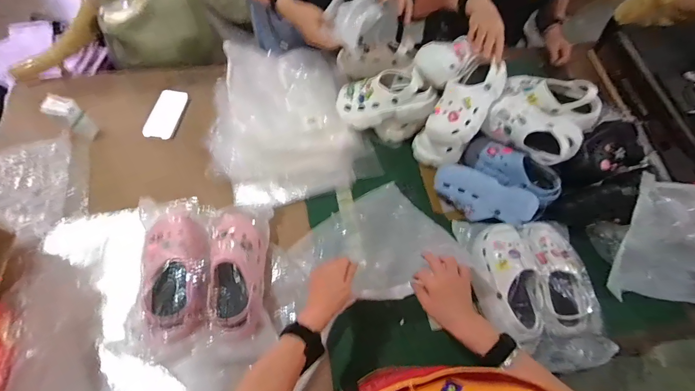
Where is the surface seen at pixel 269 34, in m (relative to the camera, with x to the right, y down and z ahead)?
(-0.250, -0.513, 1.036)

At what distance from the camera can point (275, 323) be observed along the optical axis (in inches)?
27.06

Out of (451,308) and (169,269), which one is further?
(169,269)

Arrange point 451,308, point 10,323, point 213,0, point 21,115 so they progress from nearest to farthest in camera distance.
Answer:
point 451,308
point 10,323
point 21,115
point 213,0

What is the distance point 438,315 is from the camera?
51.4cm

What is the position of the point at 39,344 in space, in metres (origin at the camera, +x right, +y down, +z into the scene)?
(-0.577, 0.280, 0.605)

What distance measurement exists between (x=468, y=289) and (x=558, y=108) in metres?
0.610

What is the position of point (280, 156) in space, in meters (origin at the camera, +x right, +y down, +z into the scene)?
(-0.170, -0.099, 0.827)

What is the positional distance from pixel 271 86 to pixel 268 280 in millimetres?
558

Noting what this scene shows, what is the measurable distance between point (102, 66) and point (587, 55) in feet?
6.103

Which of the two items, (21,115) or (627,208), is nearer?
(627,208)

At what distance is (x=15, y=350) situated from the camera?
23.03 inches

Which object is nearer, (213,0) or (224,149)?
(224,149)

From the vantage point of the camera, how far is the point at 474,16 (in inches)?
31.27

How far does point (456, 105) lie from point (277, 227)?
1.742 ft

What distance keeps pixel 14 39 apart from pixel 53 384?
1229mm

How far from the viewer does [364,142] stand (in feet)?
3.100

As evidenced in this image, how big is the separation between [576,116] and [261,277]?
866mm

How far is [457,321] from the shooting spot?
1.617 feet

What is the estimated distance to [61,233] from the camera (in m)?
0.719

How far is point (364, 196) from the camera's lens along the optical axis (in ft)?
2.849

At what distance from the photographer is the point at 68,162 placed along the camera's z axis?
0.839m

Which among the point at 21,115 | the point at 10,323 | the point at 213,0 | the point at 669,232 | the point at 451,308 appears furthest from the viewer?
the point at 213,0
